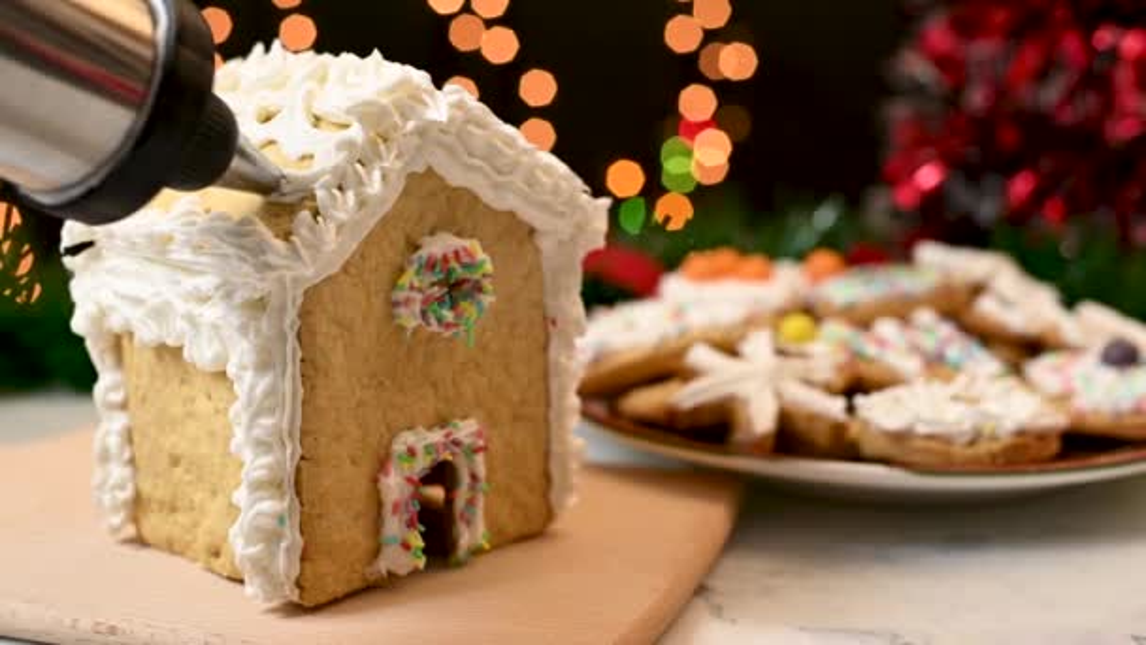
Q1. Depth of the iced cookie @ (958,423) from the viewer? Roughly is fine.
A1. Approx. 0.63 metres

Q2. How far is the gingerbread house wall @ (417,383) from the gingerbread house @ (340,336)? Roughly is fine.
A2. Approx. 0.04 metres

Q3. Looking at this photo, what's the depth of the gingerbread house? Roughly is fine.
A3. Approx. 0.53 metres

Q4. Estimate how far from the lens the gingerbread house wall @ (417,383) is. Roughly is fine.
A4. Approx. 0.56 metres

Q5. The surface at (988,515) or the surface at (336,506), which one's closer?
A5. The surface at (336,506)

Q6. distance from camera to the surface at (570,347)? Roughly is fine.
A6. Approx. 0.60 metres

